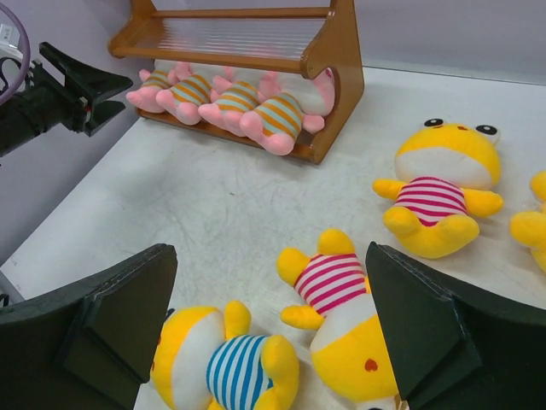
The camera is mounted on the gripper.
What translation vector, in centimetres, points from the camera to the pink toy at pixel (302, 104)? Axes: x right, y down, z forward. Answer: (4.9, -15.6, 53.0)
